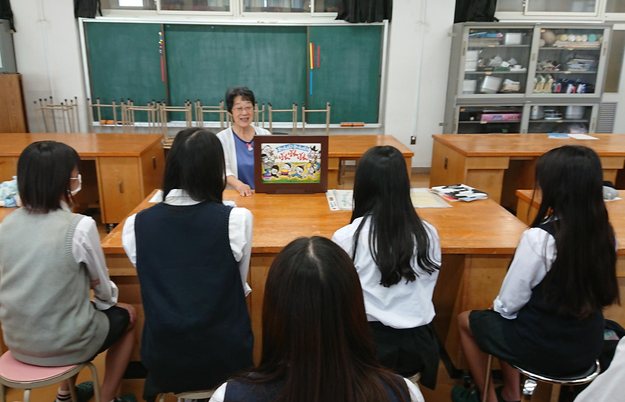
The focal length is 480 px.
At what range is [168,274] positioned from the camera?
1366 millimetres

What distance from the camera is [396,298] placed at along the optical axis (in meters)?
1.50

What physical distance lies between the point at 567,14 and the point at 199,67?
431 cm

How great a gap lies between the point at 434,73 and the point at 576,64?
1628mm

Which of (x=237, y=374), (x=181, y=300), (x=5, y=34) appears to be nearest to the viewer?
(x=237, y=374)

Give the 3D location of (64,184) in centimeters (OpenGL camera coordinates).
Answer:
(-80, 5, -154)

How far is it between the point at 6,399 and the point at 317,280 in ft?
6.09

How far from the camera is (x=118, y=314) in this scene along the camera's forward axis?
1.74 meters

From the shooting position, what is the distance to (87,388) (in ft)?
6.52

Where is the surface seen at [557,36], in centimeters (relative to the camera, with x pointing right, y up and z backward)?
(276, 185, -543)

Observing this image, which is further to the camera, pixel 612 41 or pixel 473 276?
pixel 612 41

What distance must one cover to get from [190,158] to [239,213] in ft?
0.69

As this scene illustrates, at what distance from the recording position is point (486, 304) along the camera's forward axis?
206cm

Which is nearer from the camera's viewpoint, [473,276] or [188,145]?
[188,145]

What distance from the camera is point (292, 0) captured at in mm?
5434

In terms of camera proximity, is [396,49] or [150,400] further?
[396,49]

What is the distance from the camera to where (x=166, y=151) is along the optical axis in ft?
15.2

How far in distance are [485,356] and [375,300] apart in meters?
0.68

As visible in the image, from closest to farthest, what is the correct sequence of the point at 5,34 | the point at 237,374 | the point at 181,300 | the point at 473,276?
the point at 237,374, the point at 181,300, the point at 473,276, the point at 5,34

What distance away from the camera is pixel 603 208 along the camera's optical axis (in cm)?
147

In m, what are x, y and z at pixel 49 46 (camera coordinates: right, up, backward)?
(-2.85, 1.67, -5.21)

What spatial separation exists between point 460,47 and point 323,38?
4.91ft

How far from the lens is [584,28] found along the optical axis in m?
5.29
